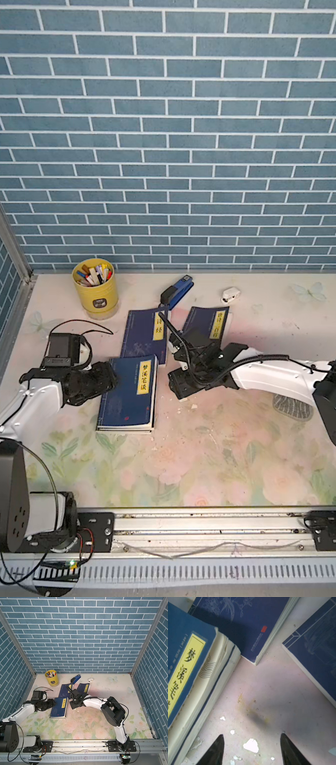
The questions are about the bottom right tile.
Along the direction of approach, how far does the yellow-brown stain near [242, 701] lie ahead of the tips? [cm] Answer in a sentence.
Counting only the direction the gripper points, the yellow-brown stain near [242, 701] is ahead of the jaw tips by 4.7cm.
